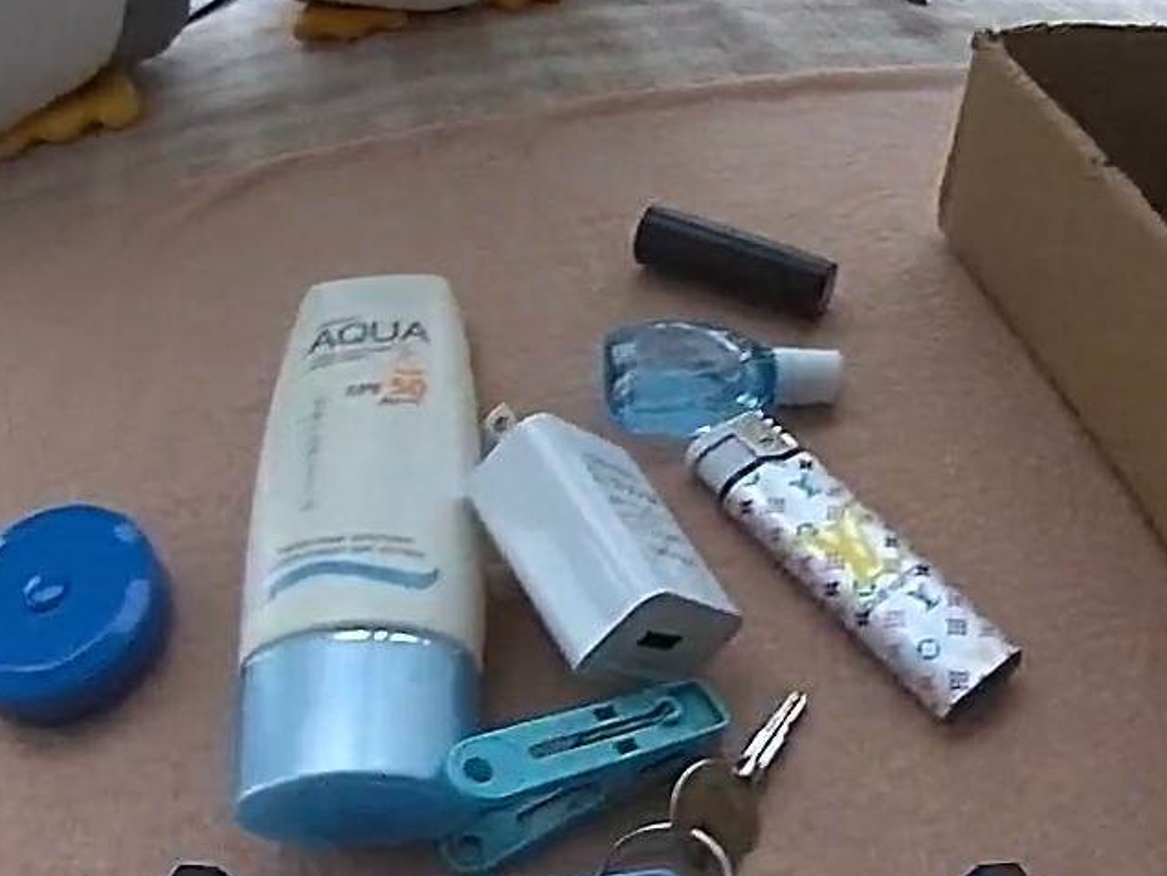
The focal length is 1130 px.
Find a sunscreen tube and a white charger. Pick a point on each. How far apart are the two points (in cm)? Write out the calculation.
Sunscreen tube: at (362, 548), depth ≈ 19.9 cm
White charger: at (597, 548), depth ≈ 19.3 cm
Gap in the image plane ≈ 4.2 cm
Depth gap = 19.9 − 19.3 = 0.6 cm
Total distance = √(gap in the image plane² + depth gap²) = √(4.2² + 0.6²) = 4.2 cm
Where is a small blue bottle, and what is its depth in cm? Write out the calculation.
Location: (677, 382)
Edge pixels: (604, 381), (841, 381)
Size in pixels = 841 − 604 = 237 px
Physical size ≈ 5.4 cm
Distance from the camera = focal length × physical size / size in pixels = 1130 × 5.4 / 237 = 25.7 cm
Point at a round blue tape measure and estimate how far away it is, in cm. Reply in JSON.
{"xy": [66, 606], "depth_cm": 20.9}
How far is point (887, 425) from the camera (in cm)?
25.5
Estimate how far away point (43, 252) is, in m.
0.301
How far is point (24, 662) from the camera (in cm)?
20.1
